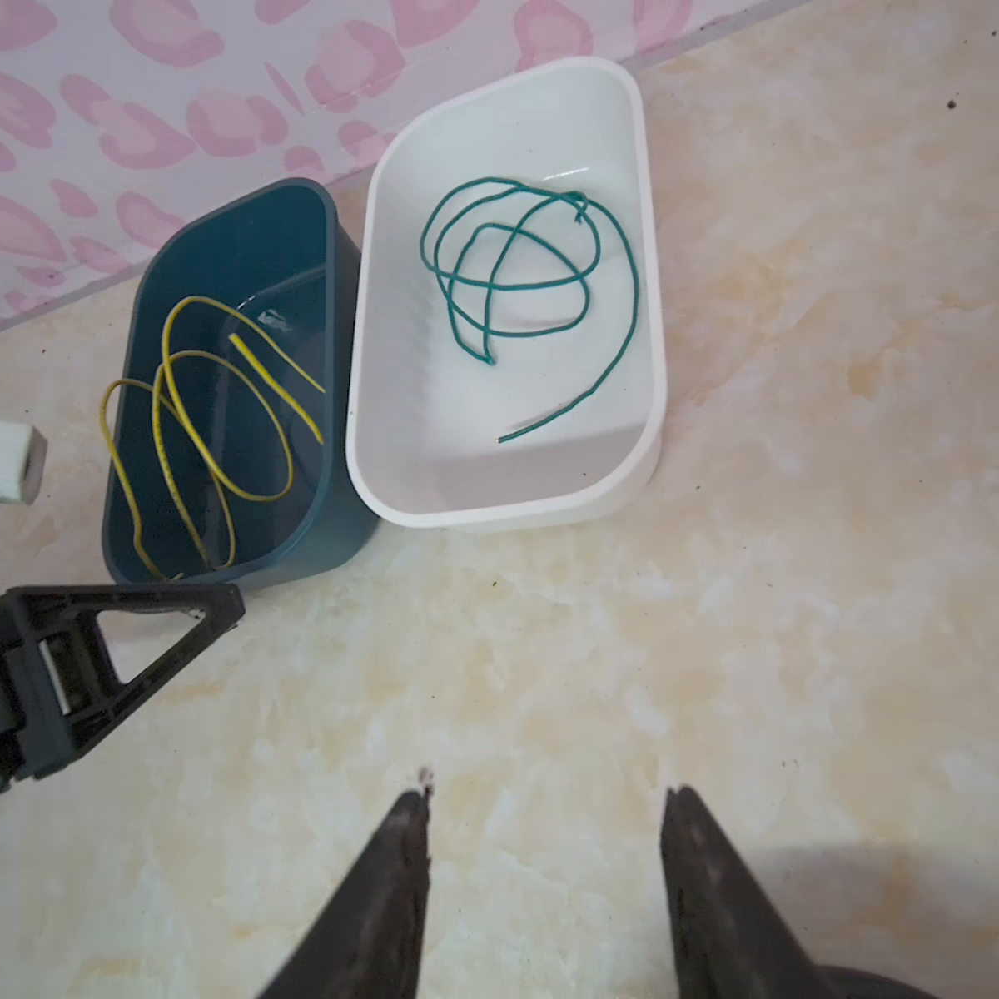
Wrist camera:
Would the test x < width / 2 evaluate to true for the dark blue bin at (265, 255)?
(a) yes
(b) no
a
Which half of the photo should I crop off to remove the part of the dark blue bin at (265, 255), left or right?
(a) right
(b) left
b
